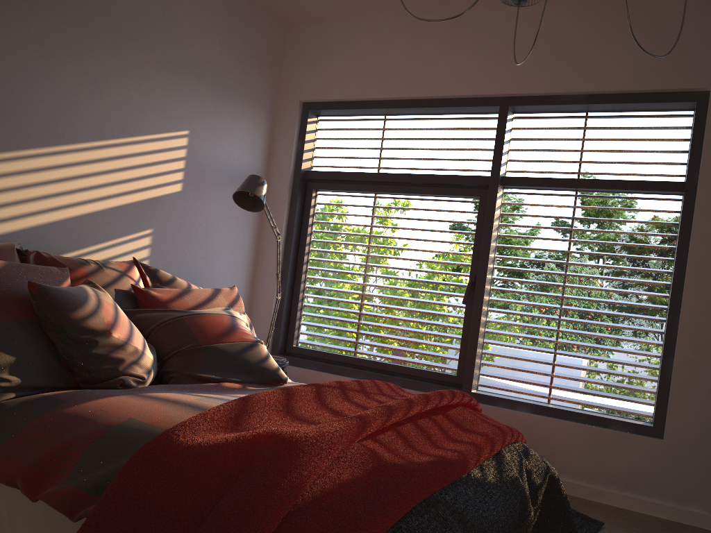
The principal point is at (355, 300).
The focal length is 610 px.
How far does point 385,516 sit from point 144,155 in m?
2.77

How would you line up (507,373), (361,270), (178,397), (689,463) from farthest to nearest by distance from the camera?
(361,270)
(507,373)
(689,463)
(178,397)

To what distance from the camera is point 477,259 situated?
399cm

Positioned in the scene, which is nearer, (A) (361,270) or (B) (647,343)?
(B) (647,343)

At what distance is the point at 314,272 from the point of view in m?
4.58

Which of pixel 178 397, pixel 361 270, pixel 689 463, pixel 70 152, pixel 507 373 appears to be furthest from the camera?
pixel 361 270

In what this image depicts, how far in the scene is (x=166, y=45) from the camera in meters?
3.57

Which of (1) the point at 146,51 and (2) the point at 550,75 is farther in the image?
(2) the point at 550,75

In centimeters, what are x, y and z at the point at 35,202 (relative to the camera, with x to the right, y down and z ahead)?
(-154, -47, 296)

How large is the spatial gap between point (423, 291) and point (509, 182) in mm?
907

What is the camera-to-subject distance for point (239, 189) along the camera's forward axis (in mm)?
3508

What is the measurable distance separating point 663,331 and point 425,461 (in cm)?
231

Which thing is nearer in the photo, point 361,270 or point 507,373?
point 507,373

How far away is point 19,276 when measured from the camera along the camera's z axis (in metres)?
2.34

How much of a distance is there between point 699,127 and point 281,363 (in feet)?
9.26

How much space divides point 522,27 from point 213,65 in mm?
1956

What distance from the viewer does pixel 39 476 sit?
1749 mm

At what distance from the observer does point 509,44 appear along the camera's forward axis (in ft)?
12.6

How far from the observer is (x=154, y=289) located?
10.2 ft

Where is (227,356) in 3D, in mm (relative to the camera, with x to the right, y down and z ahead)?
(-569, 249, 2731)

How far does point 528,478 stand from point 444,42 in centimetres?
284

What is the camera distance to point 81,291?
8.06 feet

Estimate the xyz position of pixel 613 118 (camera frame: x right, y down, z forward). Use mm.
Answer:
(1557, -1099, 3711)
